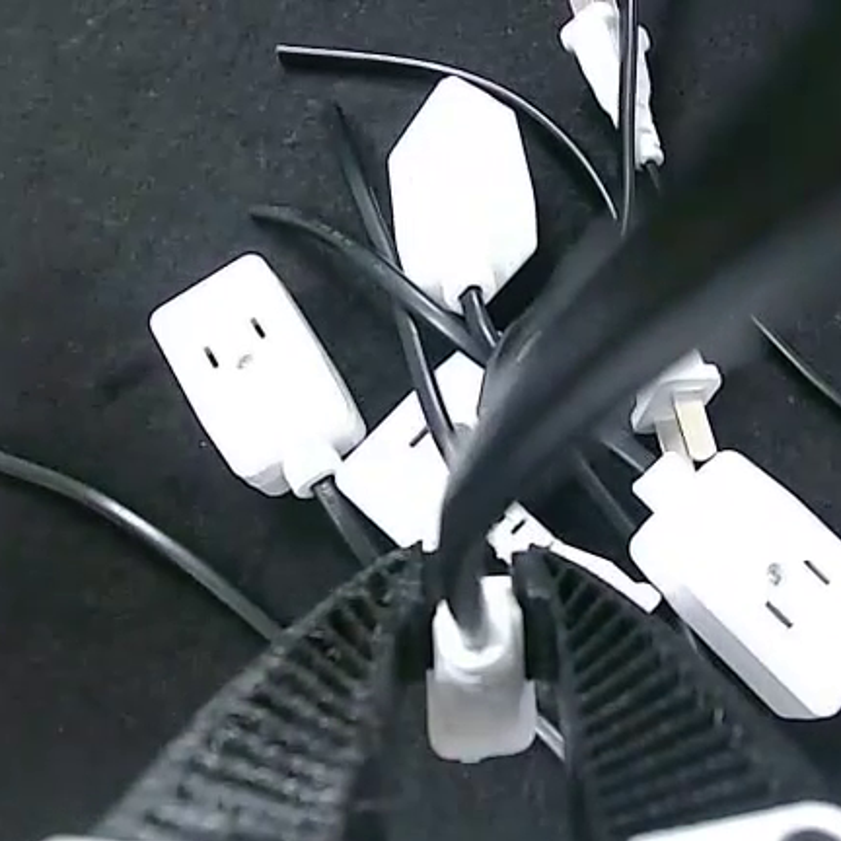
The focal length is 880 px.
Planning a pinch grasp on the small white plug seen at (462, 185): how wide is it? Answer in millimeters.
32 mm

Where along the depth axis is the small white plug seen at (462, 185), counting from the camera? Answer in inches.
7.5 in

